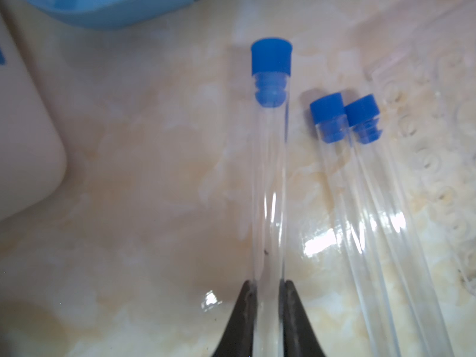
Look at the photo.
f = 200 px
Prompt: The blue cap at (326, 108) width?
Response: 1.4 centimeters.

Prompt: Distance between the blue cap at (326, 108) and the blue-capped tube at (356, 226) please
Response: 6.1 centimeters.

